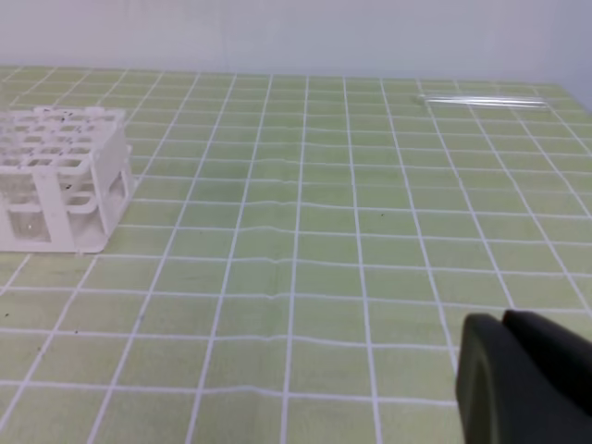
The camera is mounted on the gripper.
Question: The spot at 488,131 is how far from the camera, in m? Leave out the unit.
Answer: 0.601

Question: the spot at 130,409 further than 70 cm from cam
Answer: No.

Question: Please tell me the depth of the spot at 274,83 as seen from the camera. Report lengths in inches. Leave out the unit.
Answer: 28.3

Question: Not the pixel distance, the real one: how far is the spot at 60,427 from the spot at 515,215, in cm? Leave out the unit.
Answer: 36.4

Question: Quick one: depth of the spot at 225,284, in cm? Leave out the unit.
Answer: 37.8

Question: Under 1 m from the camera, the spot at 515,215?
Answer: Yes.

